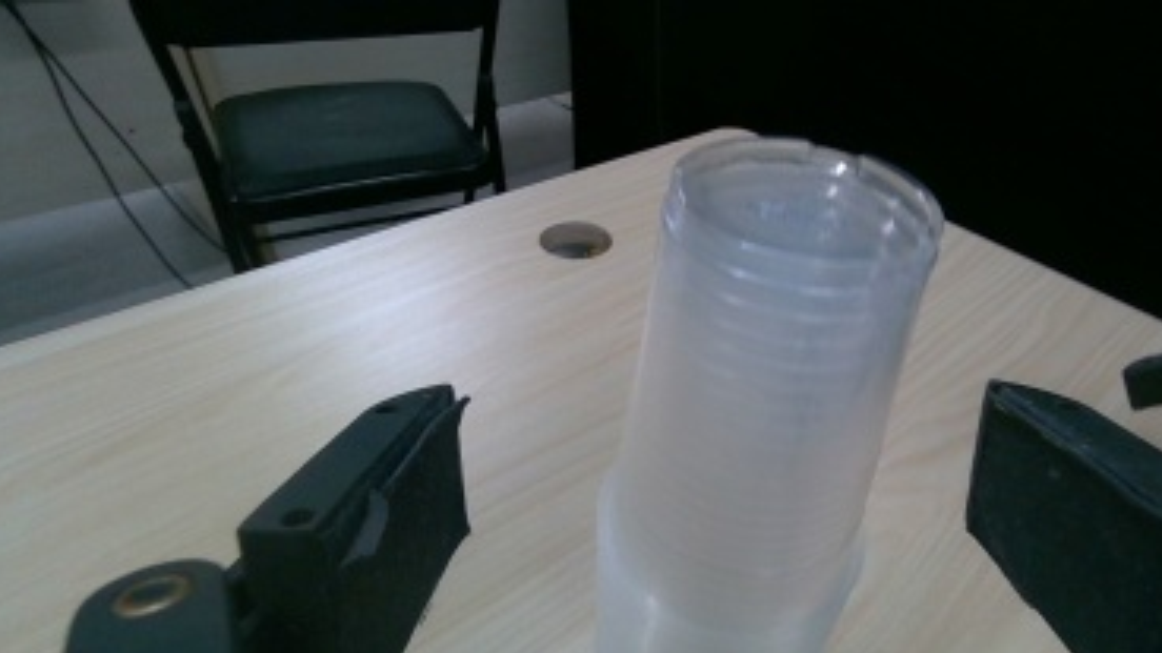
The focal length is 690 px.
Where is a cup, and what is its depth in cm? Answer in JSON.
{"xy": [800, 228], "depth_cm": 12.1}
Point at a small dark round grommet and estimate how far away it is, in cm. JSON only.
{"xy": [579, 241], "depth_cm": 46.5}
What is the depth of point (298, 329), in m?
0.374
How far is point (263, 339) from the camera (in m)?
0.366
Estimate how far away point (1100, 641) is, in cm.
7.4
